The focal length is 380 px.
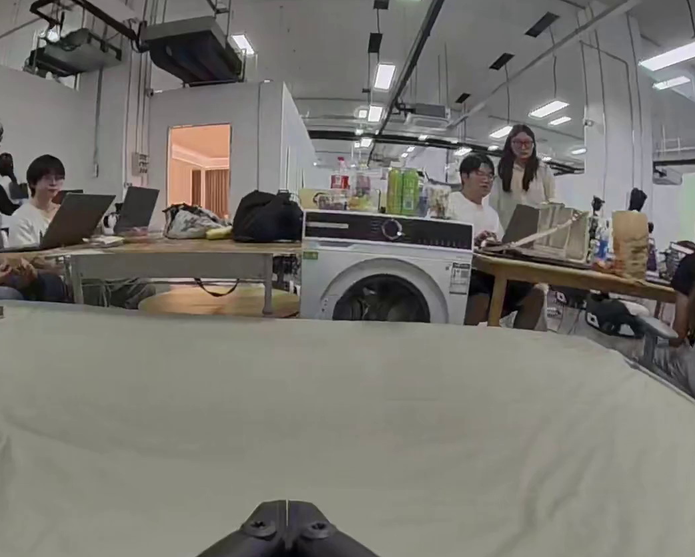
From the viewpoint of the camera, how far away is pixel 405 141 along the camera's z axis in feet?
25.708

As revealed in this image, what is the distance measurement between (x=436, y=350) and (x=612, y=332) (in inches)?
146.38

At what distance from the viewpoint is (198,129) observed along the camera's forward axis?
5.873 meters

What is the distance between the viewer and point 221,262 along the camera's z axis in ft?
3.938

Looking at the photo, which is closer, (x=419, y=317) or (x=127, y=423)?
(x=127, y=423)

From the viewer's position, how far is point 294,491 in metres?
0.309

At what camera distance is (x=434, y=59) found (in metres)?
7.332

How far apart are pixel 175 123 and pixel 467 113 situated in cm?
601.4

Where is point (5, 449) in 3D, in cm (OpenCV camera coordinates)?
(-37.5, 17.7, 26.8)

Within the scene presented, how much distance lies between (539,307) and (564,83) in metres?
6.451

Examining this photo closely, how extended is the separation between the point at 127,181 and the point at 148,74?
201.5 cm

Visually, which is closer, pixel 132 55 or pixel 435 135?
pixel 132 55

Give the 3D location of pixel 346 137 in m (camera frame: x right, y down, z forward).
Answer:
(0.047, -2.960, 7.698)

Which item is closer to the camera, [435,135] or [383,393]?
[383,393]

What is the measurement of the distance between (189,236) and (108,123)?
5453mm

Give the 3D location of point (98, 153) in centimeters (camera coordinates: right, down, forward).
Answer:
(-384.1, -217.3, 501.2)

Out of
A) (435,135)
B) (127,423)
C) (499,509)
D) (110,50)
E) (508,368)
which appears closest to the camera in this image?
(499,509)

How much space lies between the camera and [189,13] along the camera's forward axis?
212.03 inches

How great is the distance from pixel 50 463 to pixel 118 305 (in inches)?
58.95

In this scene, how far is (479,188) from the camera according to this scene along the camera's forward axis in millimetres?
1978

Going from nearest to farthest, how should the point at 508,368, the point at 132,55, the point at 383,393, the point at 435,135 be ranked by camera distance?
the point at 383,393 < the point at 508,368 < the point at 132,55 < the point at 435,135

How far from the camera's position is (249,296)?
1643 mm

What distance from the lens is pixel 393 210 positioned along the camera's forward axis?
4.184ft
